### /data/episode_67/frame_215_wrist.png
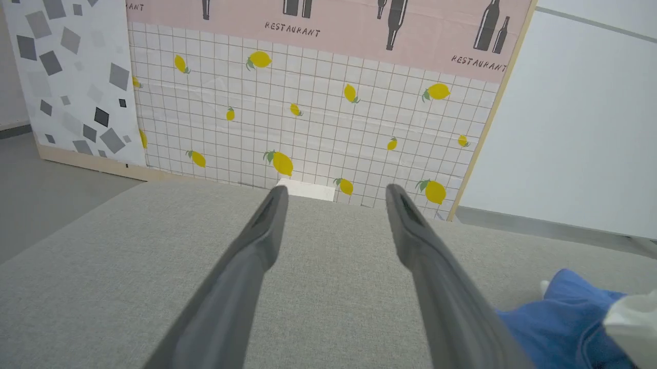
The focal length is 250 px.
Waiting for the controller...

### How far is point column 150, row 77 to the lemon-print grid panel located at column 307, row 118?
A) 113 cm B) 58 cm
B)

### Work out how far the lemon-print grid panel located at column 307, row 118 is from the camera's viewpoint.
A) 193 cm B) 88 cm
B)

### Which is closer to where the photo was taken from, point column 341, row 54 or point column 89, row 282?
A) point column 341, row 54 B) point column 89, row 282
B)

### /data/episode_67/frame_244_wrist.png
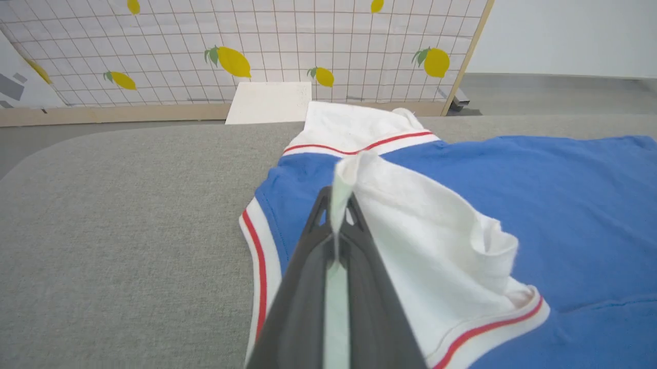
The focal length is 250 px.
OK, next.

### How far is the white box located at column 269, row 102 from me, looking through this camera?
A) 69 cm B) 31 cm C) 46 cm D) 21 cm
A)

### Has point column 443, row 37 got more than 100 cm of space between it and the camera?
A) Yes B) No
B)

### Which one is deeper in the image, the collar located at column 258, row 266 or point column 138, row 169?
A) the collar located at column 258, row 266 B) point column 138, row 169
B)

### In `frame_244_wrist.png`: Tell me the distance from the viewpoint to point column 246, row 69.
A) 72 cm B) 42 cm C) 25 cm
A)

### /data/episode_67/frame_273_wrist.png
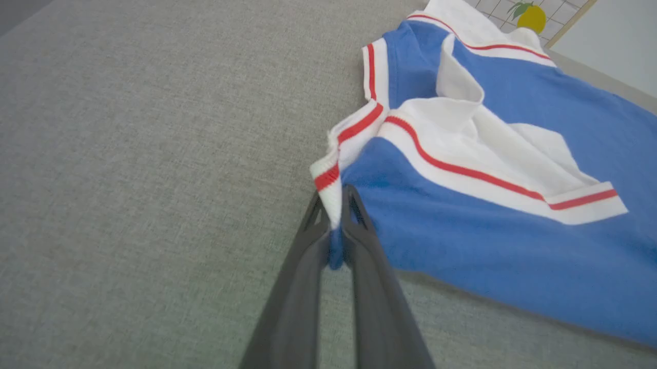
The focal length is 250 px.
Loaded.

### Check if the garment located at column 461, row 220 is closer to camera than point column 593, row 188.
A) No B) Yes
B)

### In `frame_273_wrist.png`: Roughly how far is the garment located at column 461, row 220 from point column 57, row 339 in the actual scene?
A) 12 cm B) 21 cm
B)

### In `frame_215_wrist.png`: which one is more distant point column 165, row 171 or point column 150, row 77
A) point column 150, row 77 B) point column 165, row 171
B)

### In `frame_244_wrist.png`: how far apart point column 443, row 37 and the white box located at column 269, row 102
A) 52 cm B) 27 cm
A)

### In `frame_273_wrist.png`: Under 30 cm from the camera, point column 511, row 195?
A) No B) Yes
B)

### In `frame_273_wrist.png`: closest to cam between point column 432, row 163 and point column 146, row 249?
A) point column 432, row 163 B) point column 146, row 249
B)

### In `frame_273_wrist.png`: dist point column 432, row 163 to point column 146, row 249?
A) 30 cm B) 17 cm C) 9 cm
B)

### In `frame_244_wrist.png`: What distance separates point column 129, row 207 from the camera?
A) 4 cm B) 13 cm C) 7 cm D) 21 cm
D)

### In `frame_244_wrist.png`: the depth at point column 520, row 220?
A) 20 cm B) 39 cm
A)

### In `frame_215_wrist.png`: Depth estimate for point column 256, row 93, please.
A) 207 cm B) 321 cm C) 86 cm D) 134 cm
C)

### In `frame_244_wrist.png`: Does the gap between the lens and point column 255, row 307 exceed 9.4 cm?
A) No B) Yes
B)

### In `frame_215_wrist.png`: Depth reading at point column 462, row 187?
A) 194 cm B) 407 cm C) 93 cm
C)

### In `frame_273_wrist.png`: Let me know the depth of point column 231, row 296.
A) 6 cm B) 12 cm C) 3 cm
B)

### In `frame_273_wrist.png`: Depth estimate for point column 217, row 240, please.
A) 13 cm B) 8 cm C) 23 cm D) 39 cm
A)

